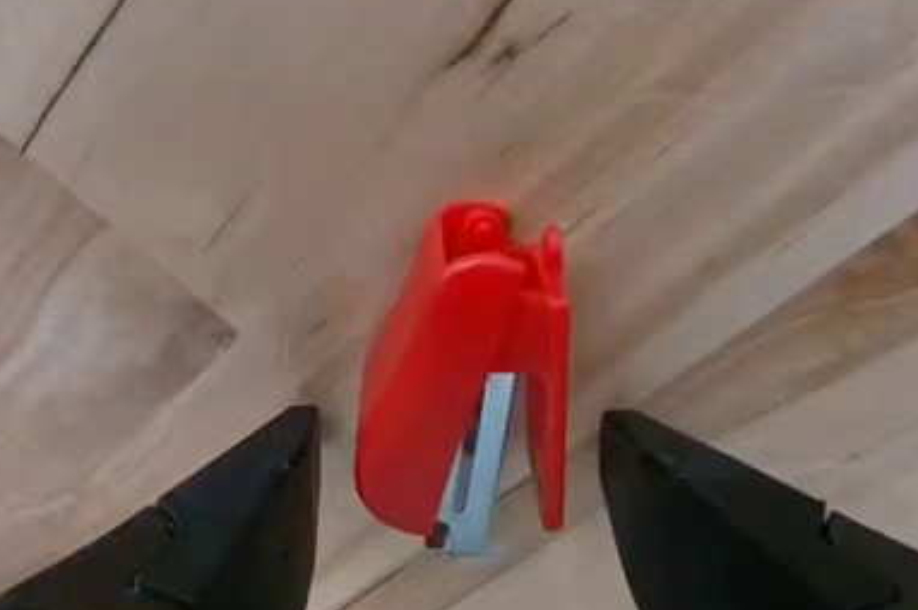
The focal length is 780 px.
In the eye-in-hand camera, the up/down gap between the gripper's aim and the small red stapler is 1.9 cm up.
